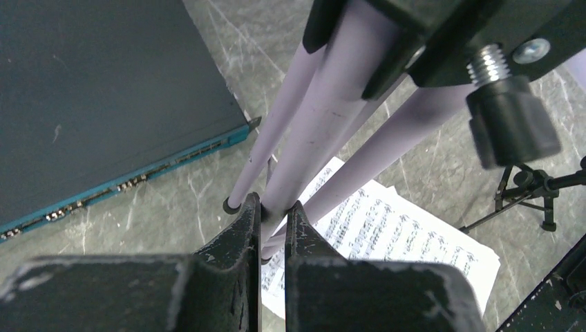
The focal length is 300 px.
Out of the surface at (51, 314) and the surface at (43, 228), which one is the farther away?
A: the surface at (51, 314)
B: the surface at (43, 228)
Answer: B
Out of the surface at (383, 205) and the surface at (63, 229), which one is the farther away?
A: the surface at (63, 229)
B: the surface at (383, 205)
Answer: B
What distance is there between the surface at (51, 314) and the surface at (343, 250)?
A: 20.2 centimeters
B: 10.8 centimeters
C: 69.7 centimeters
D: 37.5 centimeters
Answer: D
Compute the depth of the surface at (163, 18) in camera coordinates.
A: 37.0 centimeters
B: 12.5 centimeters
C: 25.7 centimeters
D: 17.9 centimeters
Answer: A
Checking: how far is the surface at (343, 250) from my camera right now?
A: 23.3 centimeters
B: 38.3 centimeters
Answer: B
distance camera the surface at (220, 86)
A: 17.7 centimeters
B: 8.7 centimeters
C: 4.3 centimeters
D: 36.1 centimeters
Answer: D
